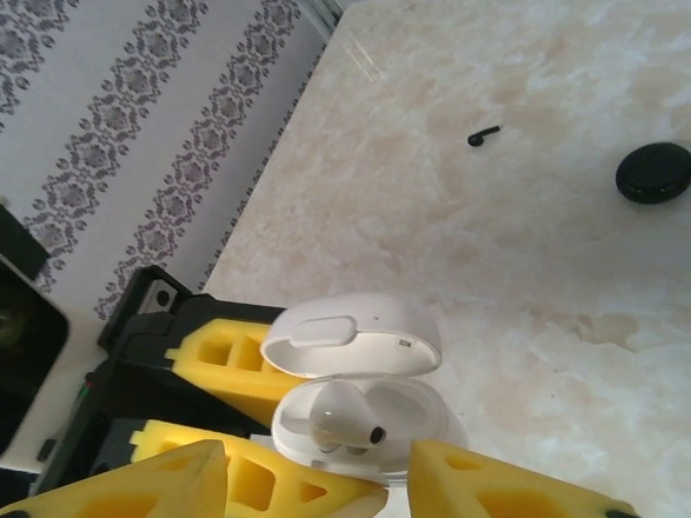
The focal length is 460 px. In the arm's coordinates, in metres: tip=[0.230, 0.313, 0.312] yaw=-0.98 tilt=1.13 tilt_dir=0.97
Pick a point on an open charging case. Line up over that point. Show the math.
Open charging case: pixel (351, 337)
Going straight down, the gripper lands at: (350, 470)
Offset right in the image: about 0.011 m
Offset up in the image: about 0.024 m
Image right, in the arm's axes = (cos(yaw), sin(yaw)) = (cos(-0.98), sin(-0.98)) = (0.557, -0.830)
Image up, in the arm's axes = (-sin(yaw), cos(yaw)) = (0.830, 0.557)
Move = offset right * image right + offset up * image up = 0.011 * (0.557, -0.830) + 0.024 * (0.830, 0.557) = (0.026, 0.004) m
Goal = tip + move = (0.230, 0.313) + (0.026, 0.004) = (0.256, 0.317) m
Distance to move = sqrt(0.026^2 + 0.004^2) = 0.026 m
Lined up already (within 0.02 m)? 0.026 >= 0.02, so no
